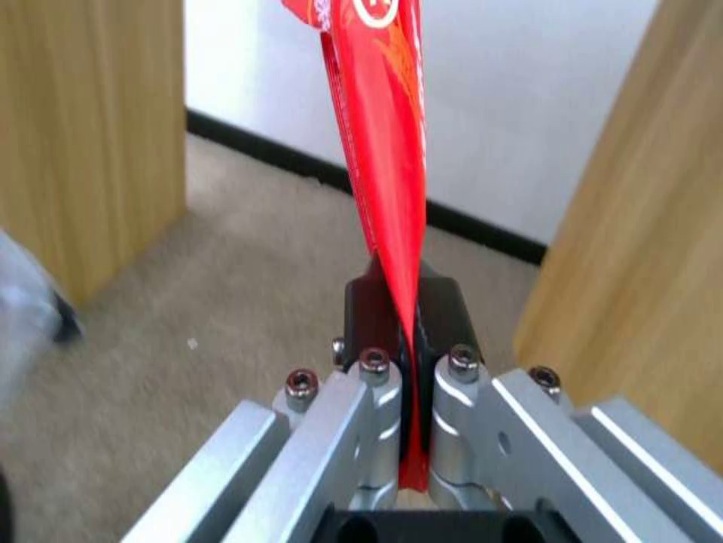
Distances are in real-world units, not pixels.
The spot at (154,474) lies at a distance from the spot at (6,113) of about 321 mm.
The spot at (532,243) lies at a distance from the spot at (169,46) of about 859 mm.
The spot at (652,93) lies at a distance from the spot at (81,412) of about 734 mm.
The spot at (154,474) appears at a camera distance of 391 mm.
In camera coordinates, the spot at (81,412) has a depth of 420 mm.
